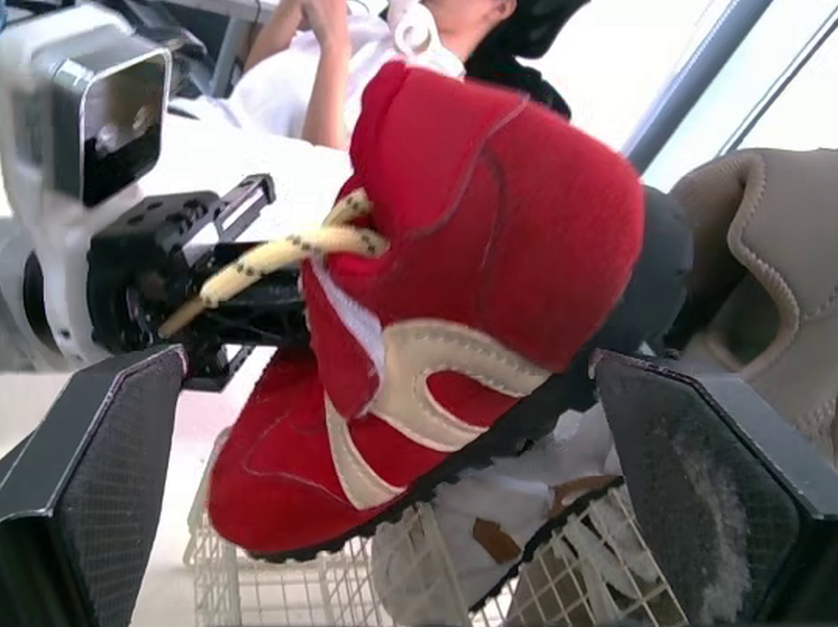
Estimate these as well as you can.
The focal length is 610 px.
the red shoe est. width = 5.5 cm
